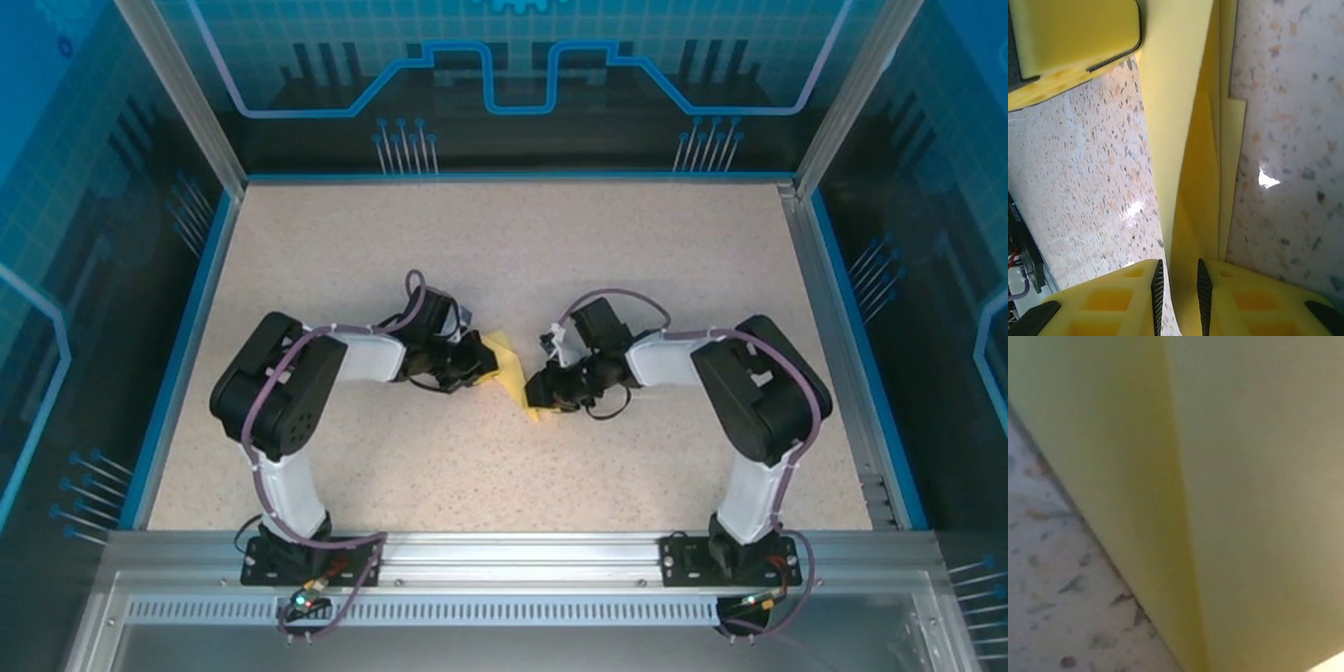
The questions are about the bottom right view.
| viewer distance to pixel (1343, 557) | 8.2 cm |
| 3D distance between pixel (1311, 383) and pixel (1300, 666) | 4.1 cm |
| distance pixel (1071, 595) to pixel (1199, 504) | 1.6 cm |
